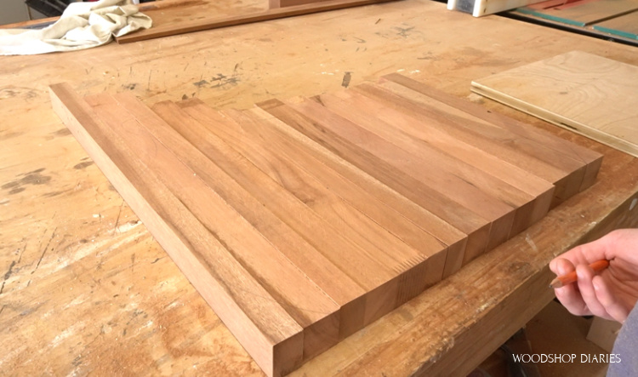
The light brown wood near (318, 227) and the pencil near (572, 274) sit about 307 mm from each other.
